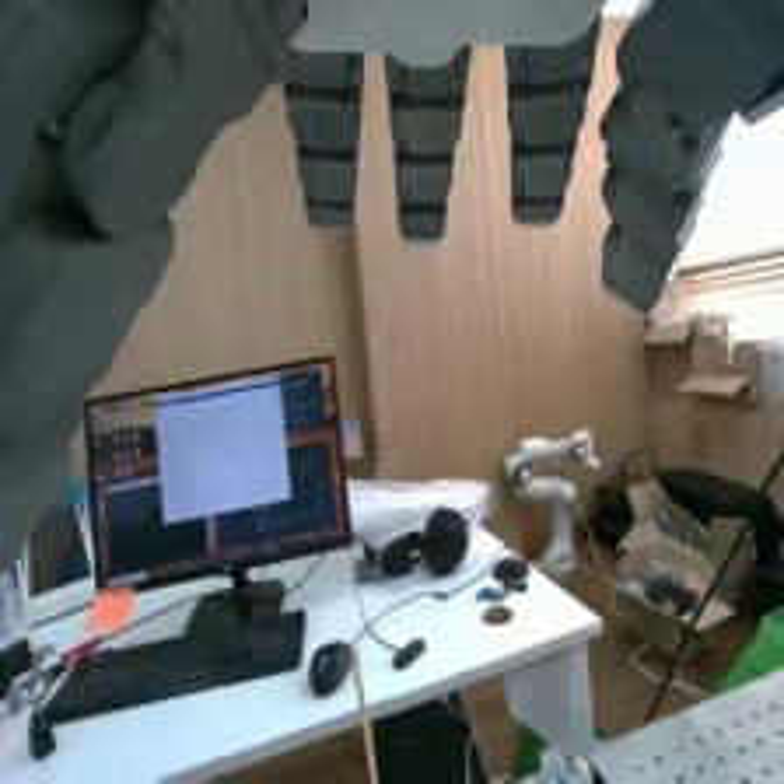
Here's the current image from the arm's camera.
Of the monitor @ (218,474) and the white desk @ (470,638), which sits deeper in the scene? the monitor
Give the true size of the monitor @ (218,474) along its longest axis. 53.0 centimetres
